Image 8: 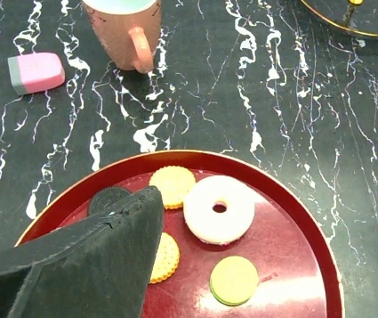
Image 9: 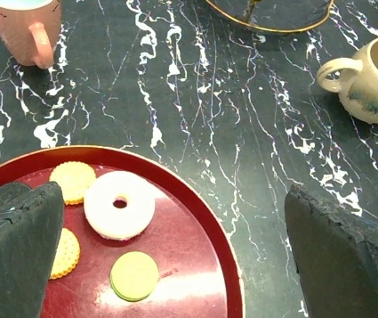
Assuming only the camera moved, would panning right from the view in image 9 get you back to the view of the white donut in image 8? No
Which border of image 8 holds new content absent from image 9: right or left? Left
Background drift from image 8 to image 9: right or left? Left
